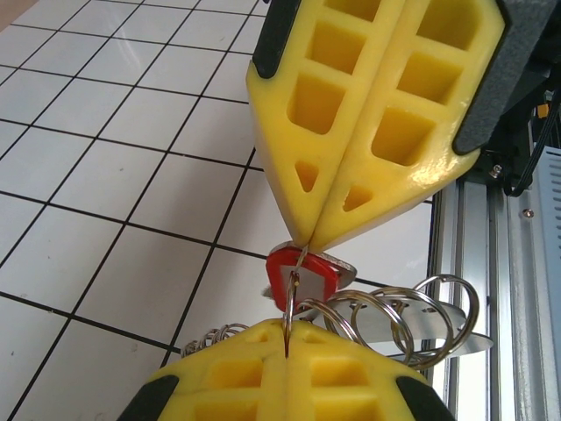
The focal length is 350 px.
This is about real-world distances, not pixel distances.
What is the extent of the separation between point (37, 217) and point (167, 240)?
0.500 feet

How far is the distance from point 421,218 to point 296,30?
0.303 metres

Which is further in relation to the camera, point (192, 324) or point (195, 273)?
point (195, 273)

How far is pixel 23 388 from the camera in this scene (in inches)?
11.01

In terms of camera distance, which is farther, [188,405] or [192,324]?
[192,324]

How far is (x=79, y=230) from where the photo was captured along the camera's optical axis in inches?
14.06

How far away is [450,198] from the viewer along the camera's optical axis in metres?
0.350

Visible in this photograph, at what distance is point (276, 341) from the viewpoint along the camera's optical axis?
0.078m

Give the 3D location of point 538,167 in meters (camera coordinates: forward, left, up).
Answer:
(0.364, -0.275, 0.048)

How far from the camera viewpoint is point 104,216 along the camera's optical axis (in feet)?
1.196

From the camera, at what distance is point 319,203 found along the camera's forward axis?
7.5cm

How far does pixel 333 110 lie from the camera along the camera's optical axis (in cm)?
7.8

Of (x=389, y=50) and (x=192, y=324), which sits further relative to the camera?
(x=192, y=324)

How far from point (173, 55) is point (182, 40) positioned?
0.037 meters

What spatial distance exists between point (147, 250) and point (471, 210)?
322 mm

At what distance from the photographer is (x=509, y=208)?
13.35 inches

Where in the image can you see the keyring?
[412, 312]

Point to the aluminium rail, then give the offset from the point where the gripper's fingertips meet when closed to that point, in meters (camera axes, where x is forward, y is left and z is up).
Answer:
(500,263), offset (0.218, -0.199, -0.012)

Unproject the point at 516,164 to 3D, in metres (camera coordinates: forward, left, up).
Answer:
(0.351, -0.243, 0.049)
